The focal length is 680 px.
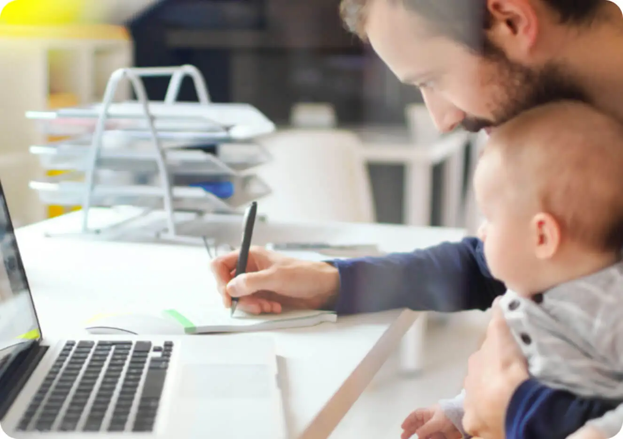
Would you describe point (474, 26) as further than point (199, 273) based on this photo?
No

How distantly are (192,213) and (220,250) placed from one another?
205 mm

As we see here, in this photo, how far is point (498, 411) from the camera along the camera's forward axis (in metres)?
0.48

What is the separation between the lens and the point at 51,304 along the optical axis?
2.09 feet

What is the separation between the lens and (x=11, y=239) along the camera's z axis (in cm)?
55

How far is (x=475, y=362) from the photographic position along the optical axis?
0.54 m

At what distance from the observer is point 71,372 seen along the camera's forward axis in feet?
1.53

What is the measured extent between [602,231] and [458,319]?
0.33 metres

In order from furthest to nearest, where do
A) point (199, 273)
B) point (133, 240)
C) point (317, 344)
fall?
1. point (133, 240)
2. point (199, 273)
3. point (317, 344)

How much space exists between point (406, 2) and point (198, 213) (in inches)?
23.3

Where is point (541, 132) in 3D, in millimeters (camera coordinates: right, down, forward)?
(161, -61, 475)

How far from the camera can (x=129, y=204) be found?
3.14 feet

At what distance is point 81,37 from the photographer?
96cm

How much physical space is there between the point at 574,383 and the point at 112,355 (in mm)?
325

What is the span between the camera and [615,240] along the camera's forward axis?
1.54 ft

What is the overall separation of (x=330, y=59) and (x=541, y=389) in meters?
0.60

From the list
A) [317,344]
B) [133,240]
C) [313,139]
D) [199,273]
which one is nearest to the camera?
[317,344]

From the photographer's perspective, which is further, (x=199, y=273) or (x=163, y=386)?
(x=199, y=273)

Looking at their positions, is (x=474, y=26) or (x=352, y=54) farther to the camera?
(x=352, y=54)

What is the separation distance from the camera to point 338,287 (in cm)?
64

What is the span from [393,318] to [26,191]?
0.56m

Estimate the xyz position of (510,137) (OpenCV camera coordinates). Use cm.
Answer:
(15, -6, 49)

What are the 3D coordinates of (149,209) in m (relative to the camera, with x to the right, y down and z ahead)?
(-0.23, -0.01, 0.96)
